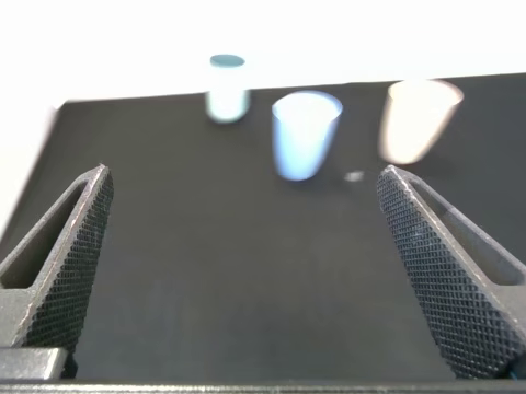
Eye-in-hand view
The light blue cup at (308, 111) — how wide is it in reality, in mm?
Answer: approx. 77 millimetres
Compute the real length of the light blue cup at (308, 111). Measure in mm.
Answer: approx. 120 millimetres
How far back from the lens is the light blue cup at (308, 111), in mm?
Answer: approx. 476 millimetres
